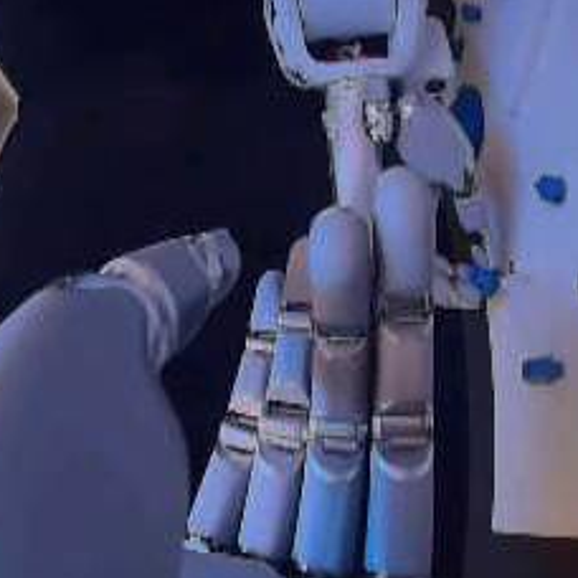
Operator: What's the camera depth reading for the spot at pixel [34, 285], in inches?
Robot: 32.5 in.
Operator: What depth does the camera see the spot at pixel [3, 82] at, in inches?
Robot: 43.1 in.
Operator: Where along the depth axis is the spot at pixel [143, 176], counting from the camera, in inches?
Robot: 36.4 in.
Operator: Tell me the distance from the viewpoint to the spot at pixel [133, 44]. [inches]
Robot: 45.8 in.
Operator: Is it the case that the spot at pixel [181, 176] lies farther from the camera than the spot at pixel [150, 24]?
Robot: No.
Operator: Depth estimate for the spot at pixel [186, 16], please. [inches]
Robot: 43.9 in.
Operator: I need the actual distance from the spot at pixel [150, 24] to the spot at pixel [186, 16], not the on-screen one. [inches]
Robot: 5.5 in.
